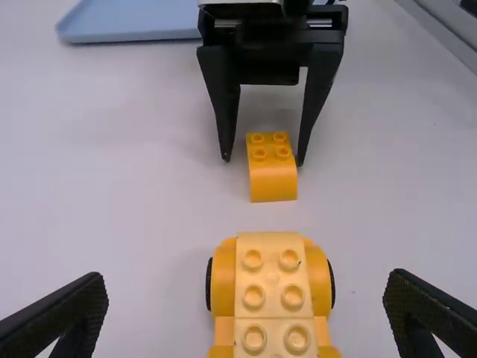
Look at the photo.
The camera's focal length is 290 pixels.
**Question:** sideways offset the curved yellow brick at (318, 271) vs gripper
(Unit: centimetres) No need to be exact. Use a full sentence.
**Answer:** Compared with the fingertips, the curved yellow brick at (318, 271) sits off to the side by 3 cm right.

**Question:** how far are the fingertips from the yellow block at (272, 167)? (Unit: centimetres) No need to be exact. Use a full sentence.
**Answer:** Measured at the fingertips, my distance to the yellow block at (272, 167) is 11 cm.

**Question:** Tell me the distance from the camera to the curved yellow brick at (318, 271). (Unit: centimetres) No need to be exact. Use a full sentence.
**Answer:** The camera's distance to the curved yellow brick at (318, 271) comes out to 13 cm.

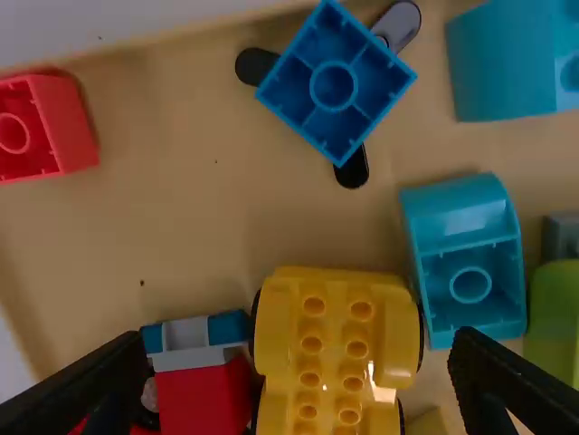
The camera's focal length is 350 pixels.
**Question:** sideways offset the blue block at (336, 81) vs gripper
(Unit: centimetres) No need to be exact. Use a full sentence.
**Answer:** Compared with the fingertips, the blue block at (336, 81) sits off to the side by 1 cm right.

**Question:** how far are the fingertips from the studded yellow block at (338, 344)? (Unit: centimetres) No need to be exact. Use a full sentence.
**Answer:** Measured at the fingertips, my distance to the studded yellow block at (338, 344) is 3 cm.

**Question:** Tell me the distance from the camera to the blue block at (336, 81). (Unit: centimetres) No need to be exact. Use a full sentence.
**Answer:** The camera's distance to the blue block at (336, 81) comes out to 10 cm.

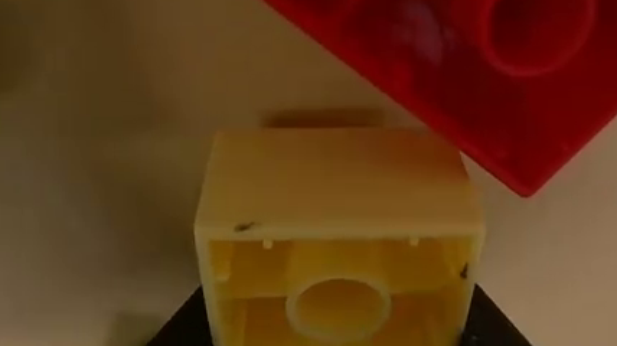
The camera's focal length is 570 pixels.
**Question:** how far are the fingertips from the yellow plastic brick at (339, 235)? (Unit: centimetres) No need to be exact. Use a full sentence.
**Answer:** Measured at the fingertips, my distance to the yellow plastic brick at (339, 235) is 4 cm.

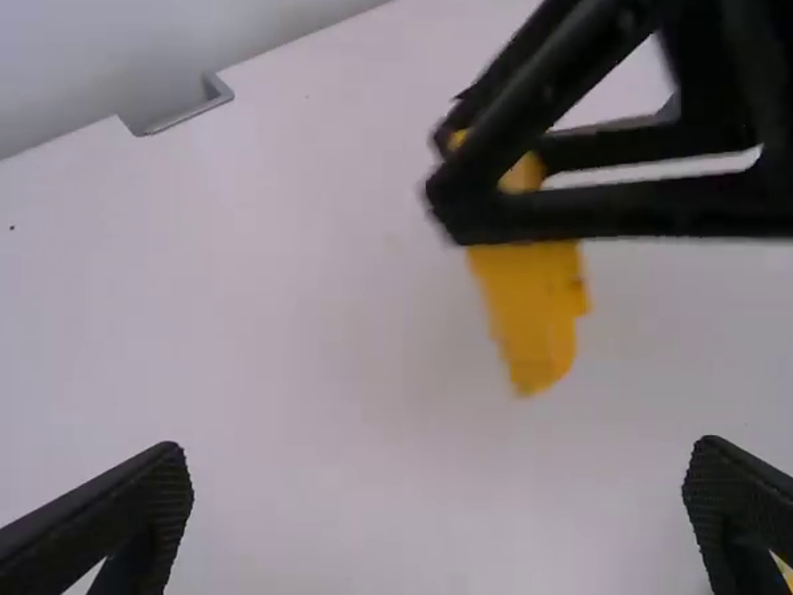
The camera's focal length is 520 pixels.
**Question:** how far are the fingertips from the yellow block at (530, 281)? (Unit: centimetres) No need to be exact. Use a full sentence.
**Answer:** Measured at the fingertips, my distance to the yellow block at (530, 281) is 5 cm.

